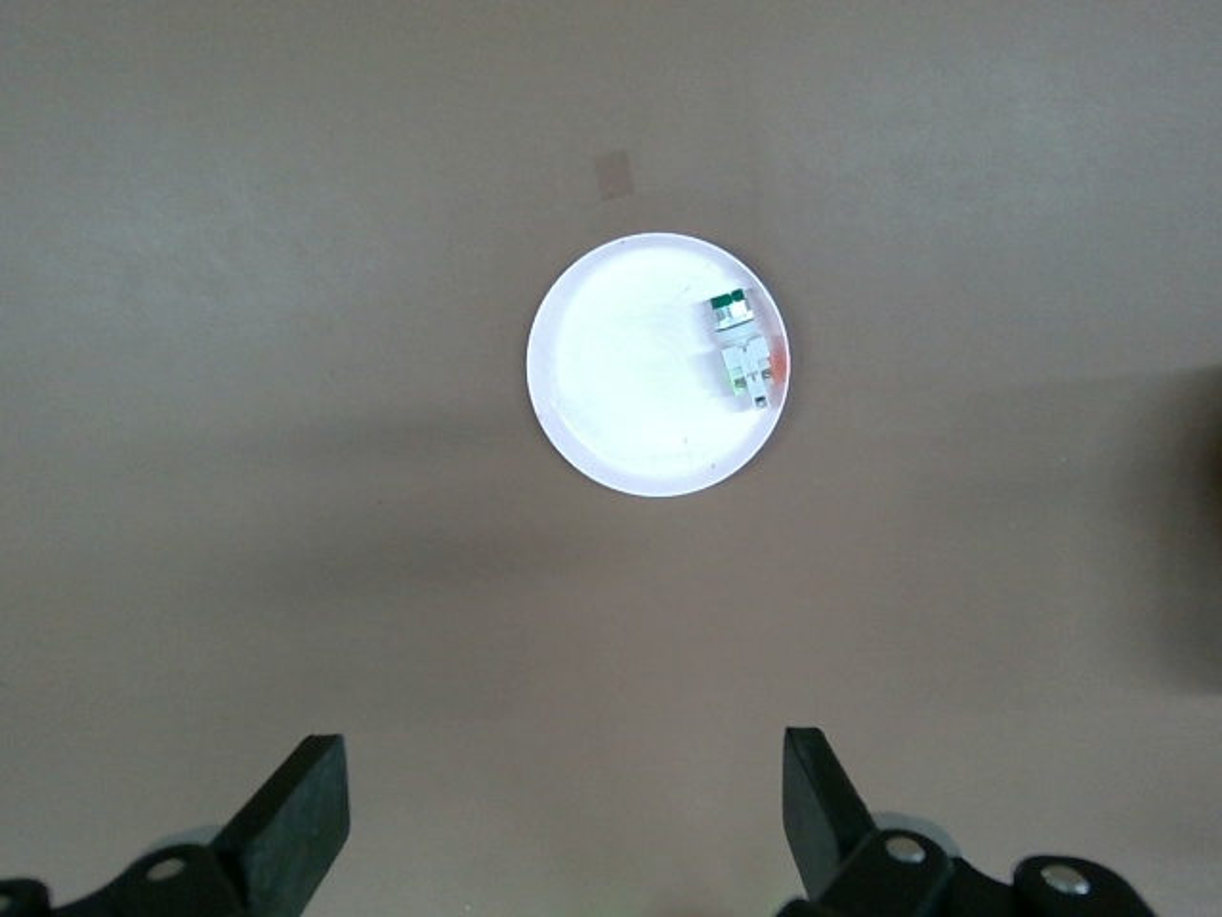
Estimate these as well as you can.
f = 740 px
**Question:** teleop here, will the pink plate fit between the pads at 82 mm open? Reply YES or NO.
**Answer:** NO

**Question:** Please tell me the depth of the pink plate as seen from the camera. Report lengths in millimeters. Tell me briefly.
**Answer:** The camera is 539 mm from the pink plate.

